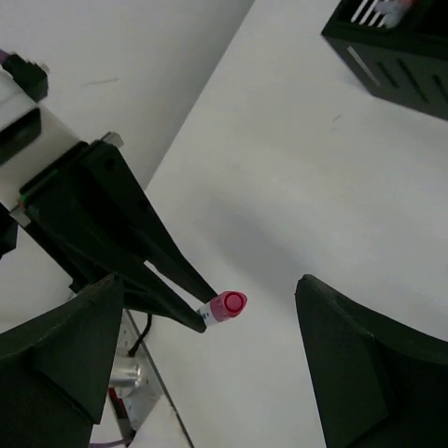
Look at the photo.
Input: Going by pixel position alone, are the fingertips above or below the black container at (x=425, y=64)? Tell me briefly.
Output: In the photo, the fingertips are below the black container at (x=425, y=64).
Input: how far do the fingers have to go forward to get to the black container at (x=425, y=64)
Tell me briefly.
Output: 0.220 m from the fingertips.
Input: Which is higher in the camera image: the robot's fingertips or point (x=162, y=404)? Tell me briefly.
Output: In the camera image, the robot's fingertips appear higher than point (x=162, y=404).
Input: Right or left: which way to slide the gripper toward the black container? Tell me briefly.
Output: Going by the photo, right.
